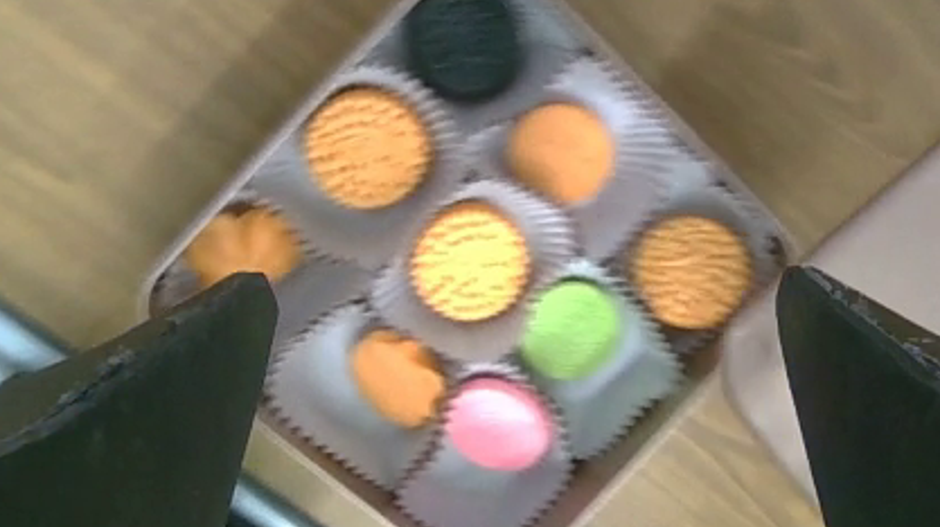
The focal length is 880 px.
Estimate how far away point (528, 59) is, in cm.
34.5
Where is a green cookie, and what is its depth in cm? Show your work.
Position in the image: (573, 329)
Edges: (557, 378), (589, 282)
Size in pixels = √((589 − 557)² + (378 − 282)²) = 101 px
True size ≈ 4.4 cm
Distance from the camera = focal length × true size / size in pixels = 880 × 4.4 / 101 = 38.3 cm
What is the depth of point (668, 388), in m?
0.35
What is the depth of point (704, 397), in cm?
39.7
